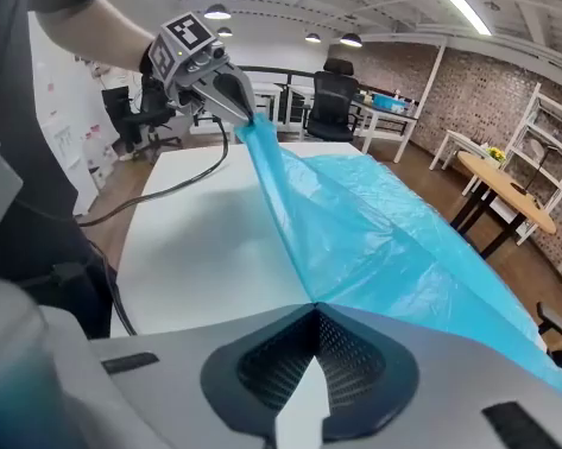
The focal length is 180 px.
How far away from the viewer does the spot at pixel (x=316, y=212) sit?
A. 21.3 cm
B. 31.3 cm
B
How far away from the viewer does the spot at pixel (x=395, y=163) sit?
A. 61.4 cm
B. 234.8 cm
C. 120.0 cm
B
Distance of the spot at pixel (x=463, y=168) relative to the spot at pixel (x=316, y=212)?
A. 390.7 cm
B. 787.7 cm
A
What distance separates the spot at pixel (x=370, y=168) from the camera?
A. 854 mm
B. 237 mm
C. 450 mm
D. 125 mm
C
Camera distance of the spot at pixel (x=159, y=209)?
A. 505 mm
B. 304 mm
B
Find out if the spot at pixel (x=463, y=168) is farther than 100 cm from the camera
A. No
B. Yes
B
